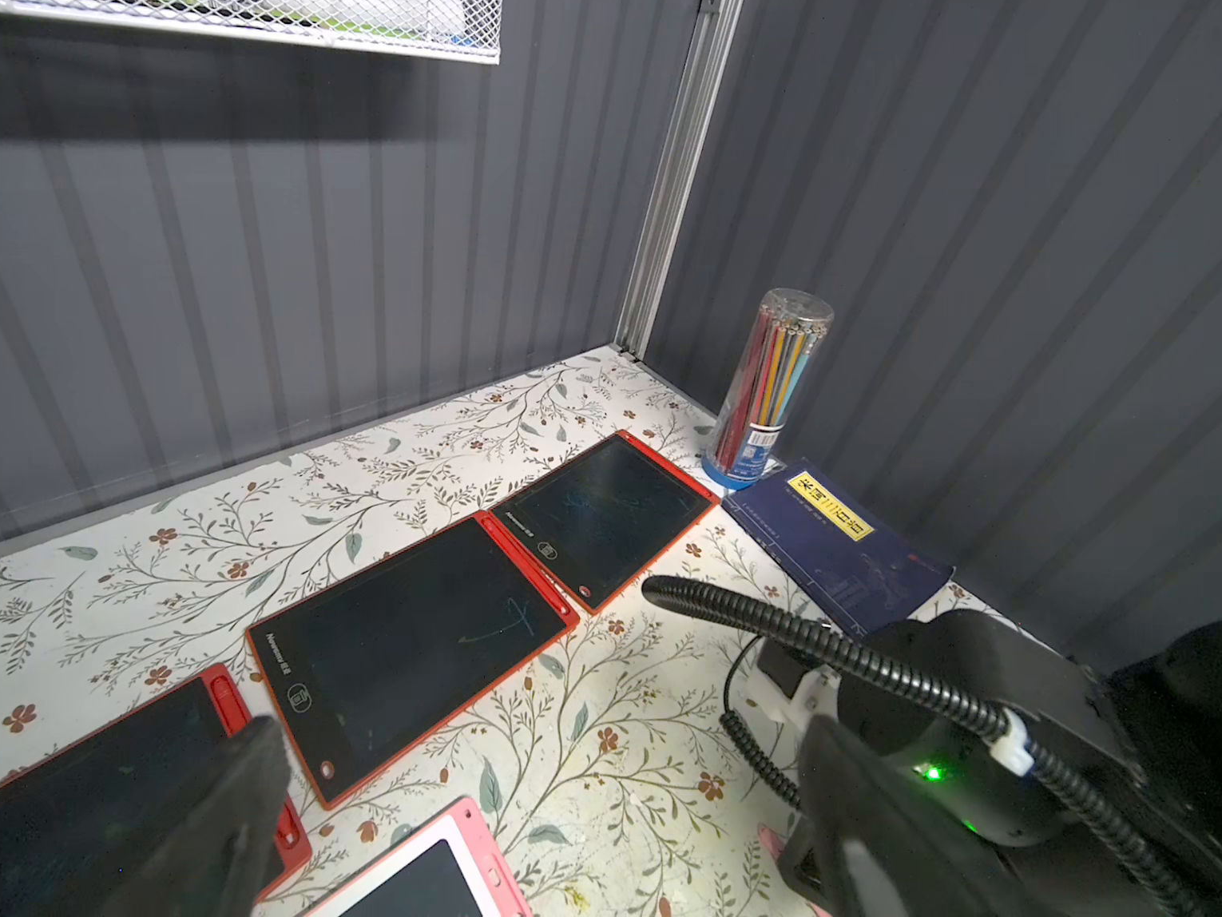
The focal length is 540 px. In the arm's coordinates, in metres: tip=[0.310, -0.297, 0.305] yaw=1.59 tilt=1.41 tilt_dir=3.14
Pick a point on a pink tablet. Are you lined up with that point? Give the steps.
Pink tablet: pixel (440, 871)
Where the gripper would land if lowered vertically: below the image
Offset right in the image ~ -0.021 m
Offset up in the image ~ 0.066 m
Image right, in the arm's axes = (cos(yaw), sin(yaw)) = (cos(1.59), sin(1.59)) = (-0.019, 1.000)
Image up, in the arm's axes = (-sin(yaw), cos(yaw)) = (-1.000, -0.019)
Move = offset right * image right + offset up * image up = -0.021 * (-0.019, 1.000) + 0.066 * (-1.000, -0.019) = (-0.066, -0.022) m
Target = tip + move = (0.310, -0.297) + (-0.066, -0.022) = (0.244, -0.319) m
Distance to move = sqrt((-0.066)**2 + (-0.022)**2) = 0.070 m
Lined up (within 0.02 m)? 0.070 >= 0.02, so no
